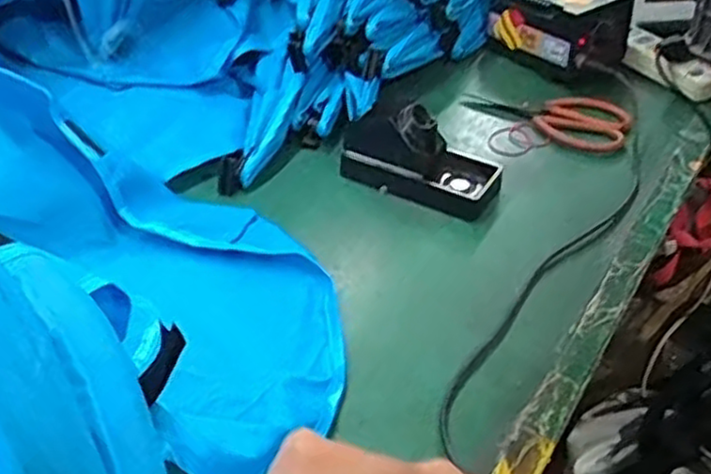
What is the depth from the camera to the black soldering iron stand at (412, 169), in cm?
71.5
